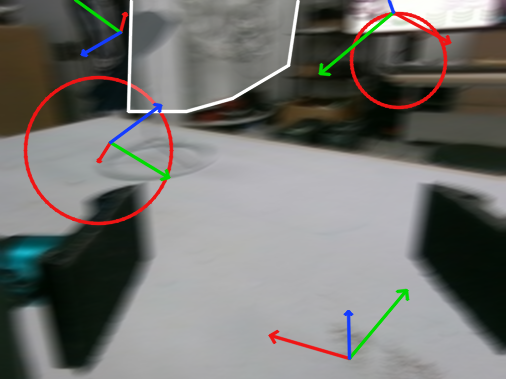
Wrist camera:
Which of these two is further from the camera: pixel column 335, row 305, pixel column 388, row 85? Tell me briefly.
I'd go with pixel column 388, row 85.

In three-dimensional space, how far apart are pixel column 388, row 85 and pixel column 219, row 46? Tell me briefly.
roughly 137.8 centimetres

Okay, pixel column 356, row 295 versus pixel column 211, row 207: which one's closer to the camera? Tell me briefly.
Pixel column 356, row 295 is nearer.

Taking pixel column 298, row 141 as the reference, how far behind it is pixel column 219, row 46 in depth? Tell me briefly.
The gap is 115.6 centimetres.

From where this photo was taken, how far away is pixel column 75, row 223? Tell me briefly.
That's 29.3 centimetres.

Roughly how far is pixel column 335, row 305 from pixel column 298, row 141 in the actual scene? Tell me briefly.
Around 151.2 centimetres.

